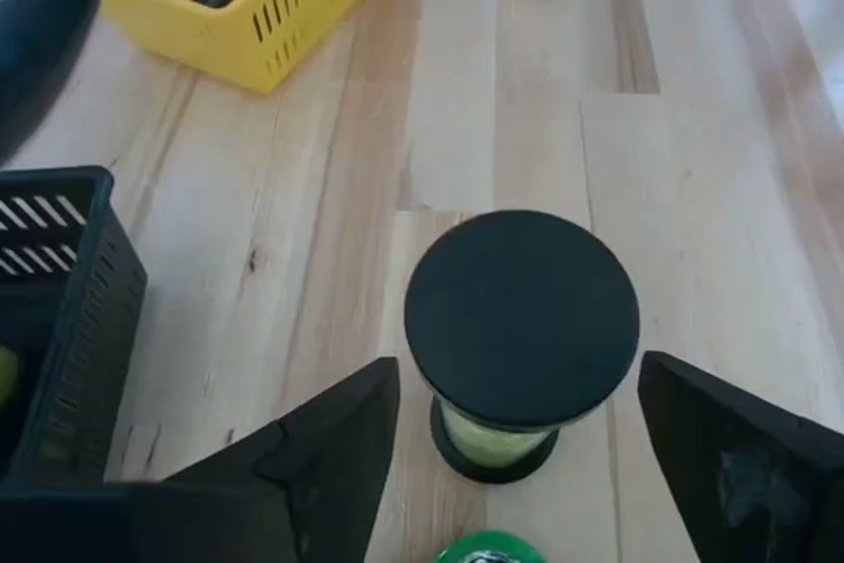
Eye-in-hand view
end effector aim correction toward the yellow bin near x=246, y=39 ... Left 11.5 cm, then up 8.2 cm
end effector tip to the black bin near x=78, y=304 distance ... 13.7 cm
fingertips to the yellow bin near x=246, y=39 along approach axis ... 15.0 cm
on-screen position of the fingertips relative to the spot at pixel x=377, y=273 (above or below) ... Below
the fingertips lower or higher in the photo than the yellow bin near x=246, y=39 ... Lower
